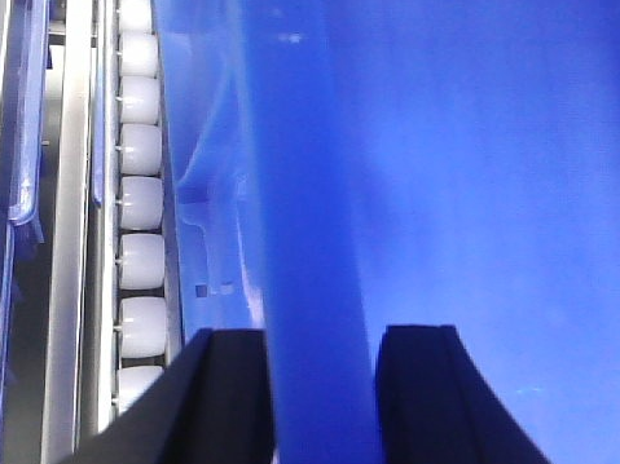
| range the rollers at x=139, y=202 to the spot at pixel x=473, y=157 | 18.1cm |
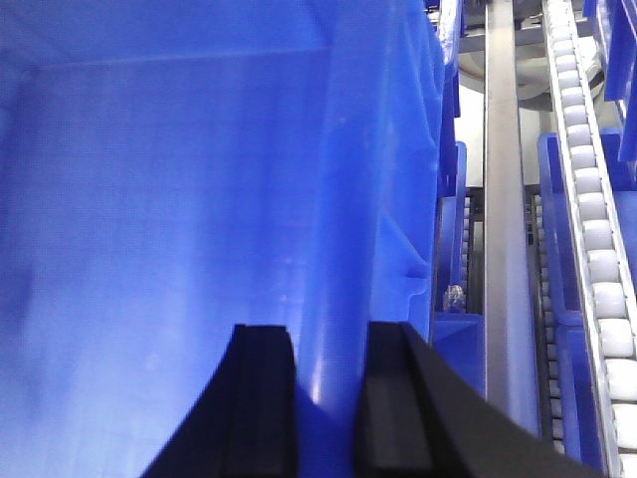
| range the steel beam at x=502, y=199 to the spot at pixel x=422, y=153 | 24.2cm |
